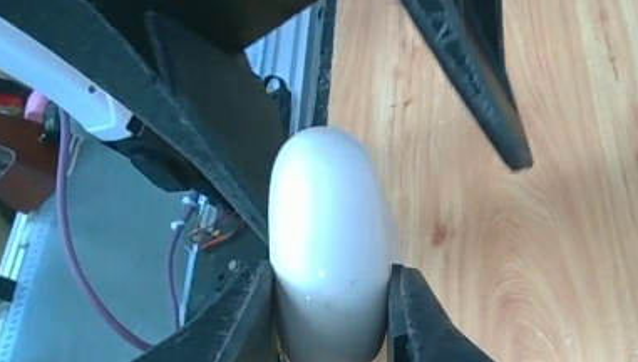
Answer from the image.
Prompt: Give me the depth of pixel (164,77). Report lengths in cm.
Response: 17.8 cm

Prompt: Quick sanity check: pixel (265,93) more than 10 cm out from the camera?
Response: yes

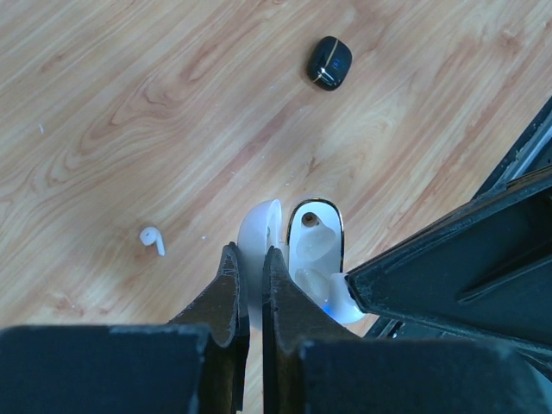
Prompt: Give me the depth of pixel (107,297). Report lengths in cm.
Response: 34.4 cm

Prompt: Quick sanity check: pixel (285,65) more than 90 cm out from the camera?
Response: no

